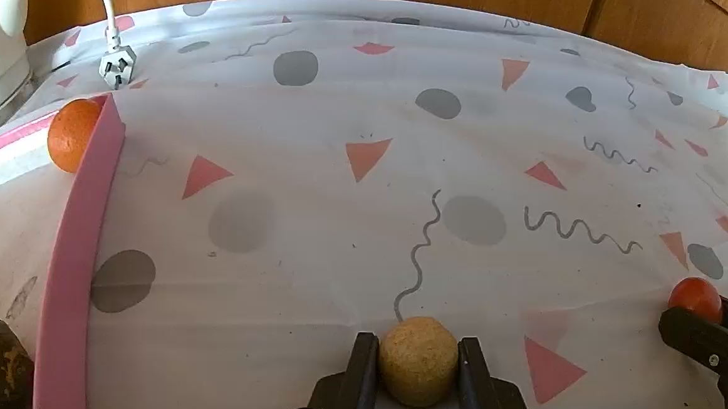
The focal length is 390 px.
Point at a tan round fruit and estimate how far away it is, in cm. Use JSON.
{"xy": [418, 356], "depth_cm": 10.6}
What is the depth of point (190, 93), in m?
0.203
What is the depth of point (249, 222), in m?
0.149
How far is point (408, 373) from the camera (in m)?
0.105
